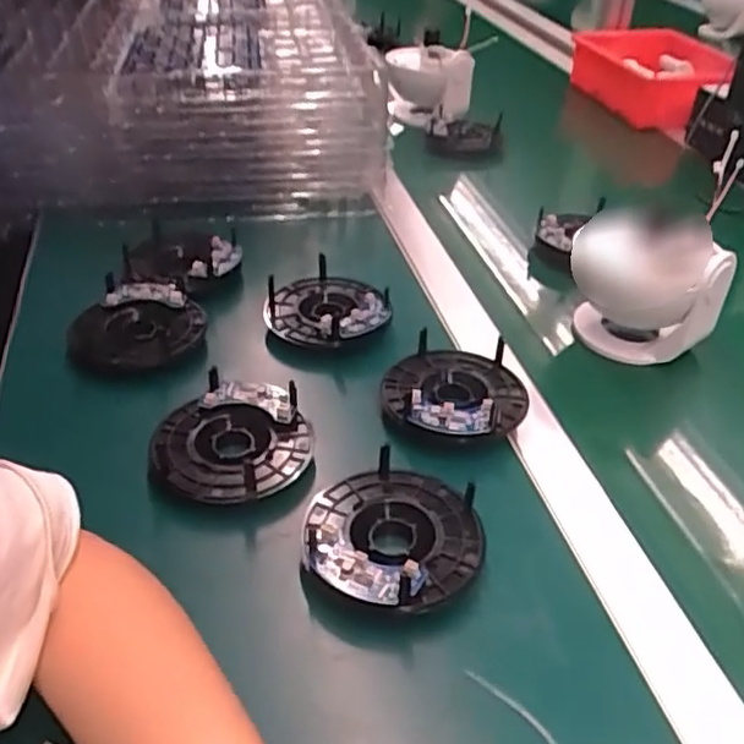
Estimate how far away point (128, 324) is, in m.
0.565
